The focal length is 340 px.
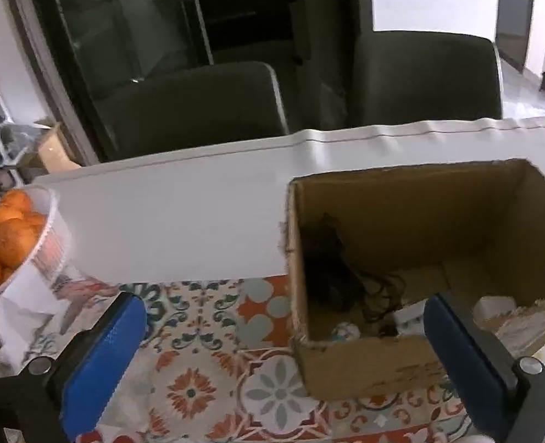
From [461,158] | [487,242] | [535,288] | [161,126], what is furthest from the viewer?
[161,126]

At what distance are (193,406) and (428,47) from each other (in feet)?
2.67

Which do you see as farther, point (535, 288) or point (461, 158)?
point (461, 158)

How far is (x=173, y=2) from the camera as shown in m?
1.18

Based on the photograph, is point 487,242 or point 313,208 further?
point 487,242

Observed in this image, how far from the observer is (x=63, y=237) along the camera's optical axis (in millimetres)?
480

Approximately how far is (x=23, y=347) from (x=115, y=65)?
1514 millimetres

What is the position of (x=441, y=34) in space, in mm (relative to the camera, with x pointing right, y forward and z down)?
(400, 636, -436)

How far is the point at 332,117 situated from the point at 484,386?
5.814 ft

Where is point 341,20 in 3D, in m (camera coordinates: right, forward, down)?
(0.314, 1.323, -0.916)

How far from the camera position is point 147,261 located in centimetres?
44.8

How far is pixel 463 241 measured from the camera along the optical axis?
1.062 ft

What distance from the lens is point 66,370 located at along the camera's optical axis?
68 mm

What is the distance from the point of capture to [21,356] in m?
0.27

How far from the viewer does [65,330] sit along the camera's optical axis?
30.8 cm

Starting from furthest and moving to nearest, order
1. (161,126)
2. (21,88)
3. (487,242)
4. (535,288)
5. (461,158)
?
(21,88) → (161,126) → (461,158) → (487,242) → (535,288)

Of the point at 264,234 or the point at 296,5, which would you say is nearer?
the point at 264,234

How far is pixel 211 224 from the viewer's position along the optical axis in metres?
0.48

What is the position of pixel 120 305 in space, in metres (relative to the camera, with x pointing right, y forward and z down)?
(-0.050, 0.101, 0.028)

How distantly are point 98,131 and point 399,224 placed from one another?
5.875 feet

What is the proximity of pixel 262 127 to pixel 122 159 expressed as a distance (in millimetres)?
326

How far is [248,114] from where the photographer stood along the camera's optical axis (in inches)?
24.57

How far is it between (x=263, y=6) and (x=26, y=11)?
63.89 inches
